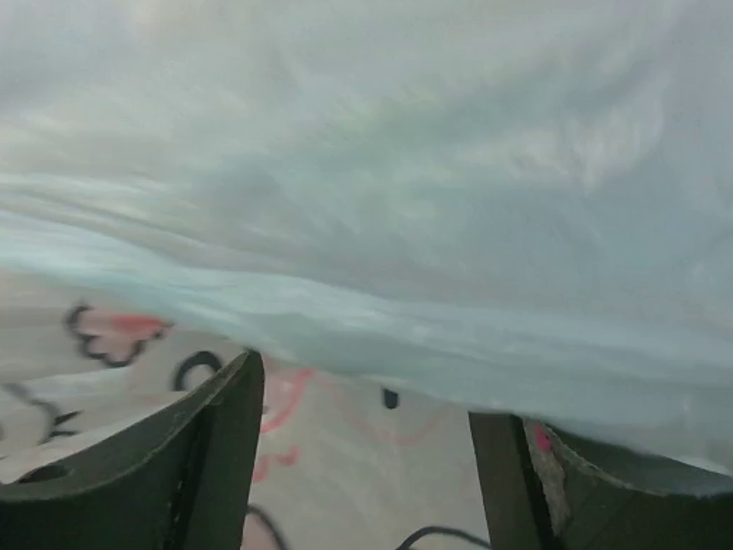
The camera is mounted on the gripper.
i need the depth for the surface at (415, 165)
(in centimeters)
Estimated at 19.7cm.
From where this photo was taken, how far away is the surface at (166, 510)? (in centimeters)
Estimated at 7.7cm.
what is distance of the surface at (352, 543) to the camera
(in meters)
It's 0.169m away.
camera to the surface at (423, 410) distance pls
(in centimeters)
Looks like 18.8cm.
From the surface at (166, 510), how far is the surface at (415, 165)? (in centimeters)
Straight line: 14.7cm.
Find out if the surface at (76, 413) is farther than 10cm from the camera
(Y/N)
Y
